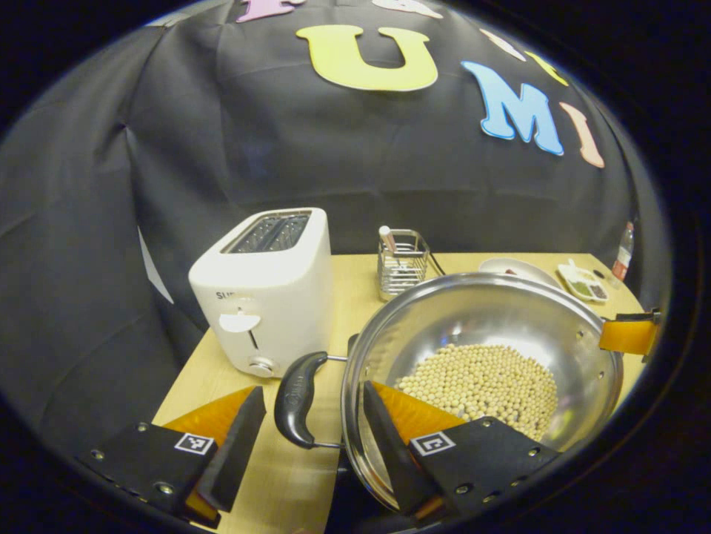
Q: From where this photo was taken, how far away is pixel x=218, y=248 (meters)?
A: Approximately 0.204 meters
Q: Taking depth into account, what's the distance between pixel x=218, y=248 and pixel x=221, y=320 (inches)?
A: Approximately 3.3 inches
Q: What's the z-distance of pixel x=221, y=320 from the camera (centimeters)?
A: Approximately 16.5 centimeters
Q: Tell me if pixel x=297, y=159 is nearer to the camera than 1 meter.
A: Yes
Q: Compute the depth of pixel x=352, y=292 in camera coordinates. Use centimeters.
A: Approximately 42.8 centimeters
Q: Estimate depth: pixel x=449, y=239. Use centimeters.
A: Approximately 58.9 centimeters
